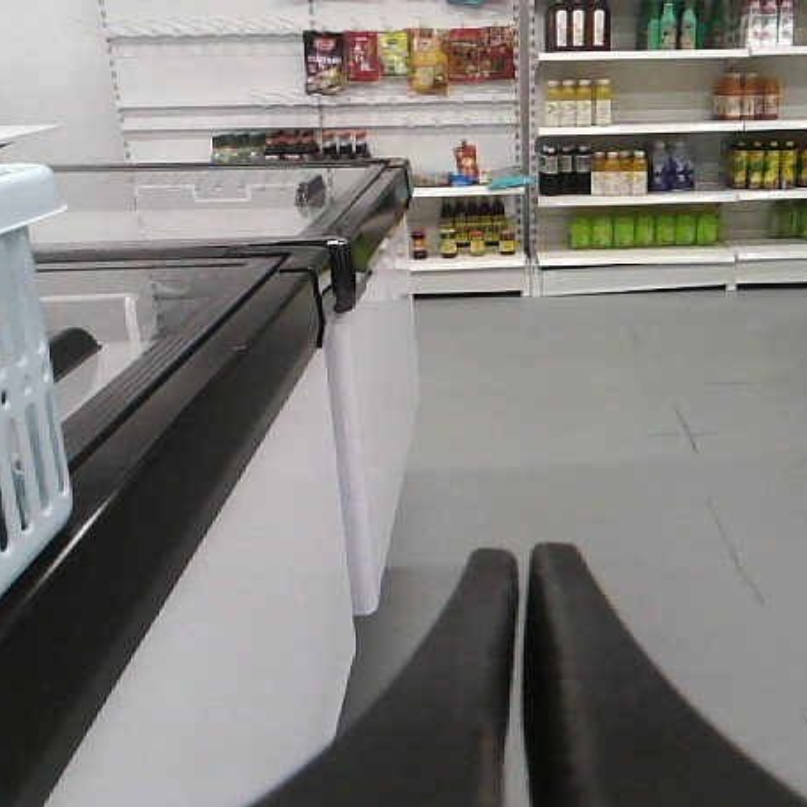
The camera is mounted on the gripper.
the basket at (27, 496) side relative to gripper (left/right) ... left
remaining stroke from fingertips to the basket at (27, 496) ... 20.9 cm
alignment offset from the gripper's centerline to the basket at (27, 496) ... left 19.3 cm, down 9.6 cm
